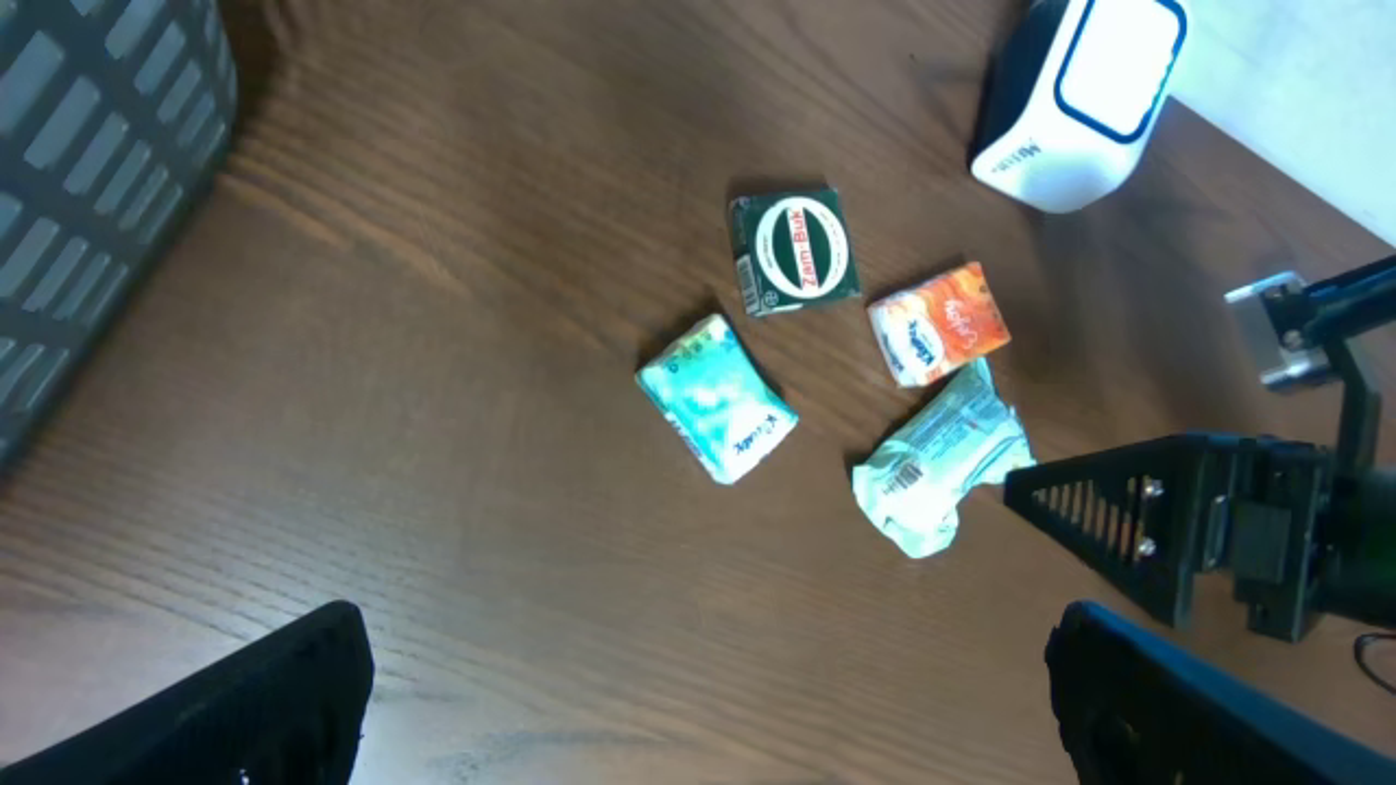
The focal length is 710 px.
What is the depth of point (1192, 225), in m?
0.541
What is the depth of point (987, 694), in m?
0.437
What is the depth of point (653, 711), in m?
0.365
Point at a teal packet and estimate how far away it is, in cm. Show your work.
Location: (709, 393)
Edge pixels: (674, 342), (764, 456)
Apparent size = √((764 − 674)² + (456 − 342)²) = 145 px
True size ≈ 7.6 cm
Depth = focal length × true size / apparent size = 710 × 7.6 / 145 = 37.2 cm
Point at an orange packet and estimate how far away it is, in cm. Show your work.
Location: (939, 323)
Edge pixels: (921, 285), (956, 367)
Apparent size = √((956 − 921)² + (367 − 285)²) = 89 px
True size ≈ 5.2 cm
Depth = focal length × true size / apparent size = 710 × 5.2 / 89 = 41.5 cm
